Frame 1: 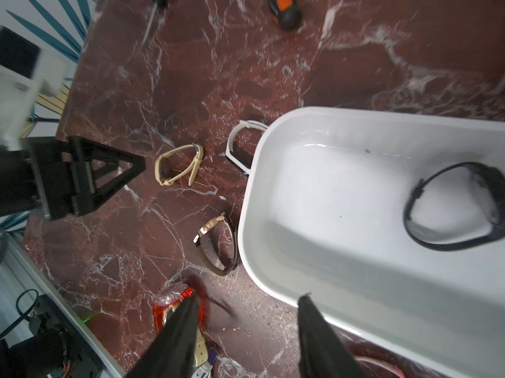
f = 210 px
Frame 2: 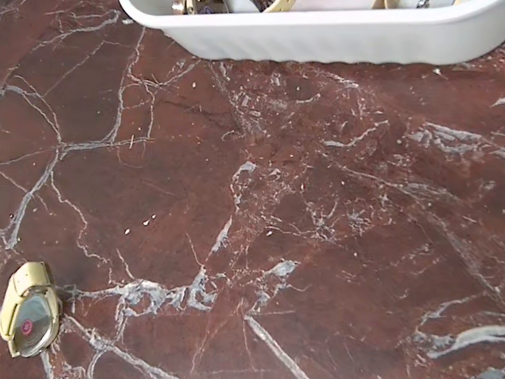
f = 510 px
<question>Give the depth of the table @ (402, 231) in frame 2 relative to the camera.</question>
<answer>roughly 267 mm</answer>
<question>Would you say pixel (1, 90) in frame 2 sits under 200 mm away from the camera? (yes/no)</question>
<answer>no</answer>
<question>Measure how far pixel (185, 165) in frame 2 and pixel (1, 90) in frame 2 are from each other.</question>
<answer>roughly 214 mm</answer>
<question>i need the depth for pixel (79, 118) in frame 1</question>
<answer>roughly 408 mm</answer>
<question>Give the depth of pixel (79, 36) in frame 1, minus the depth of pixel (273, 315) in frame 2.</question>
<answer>184 mm</answer>
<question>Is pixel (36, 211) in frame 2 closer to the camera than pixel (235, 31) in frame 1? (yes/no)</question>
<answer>no</answer>
